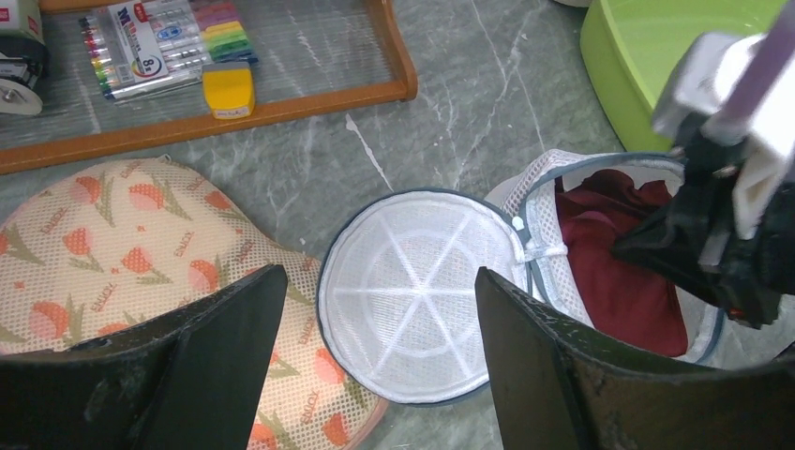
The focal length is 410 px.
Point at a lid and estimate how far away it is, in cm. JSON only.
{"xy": [412, 247], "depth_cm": 29.8}
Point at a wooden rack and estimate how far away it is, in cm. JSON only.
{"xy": [83, 147], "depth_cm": 35.2}
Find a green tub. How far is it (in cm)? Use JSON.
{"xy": [638, 35], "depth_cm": 53.9}
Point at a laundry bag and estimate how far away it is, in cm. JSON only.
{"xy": [130, 239], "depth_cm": 31.0}
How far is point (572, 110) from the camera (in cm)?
48.1
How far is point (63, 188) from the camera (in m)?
0.32
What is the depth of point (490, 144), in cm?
44.5
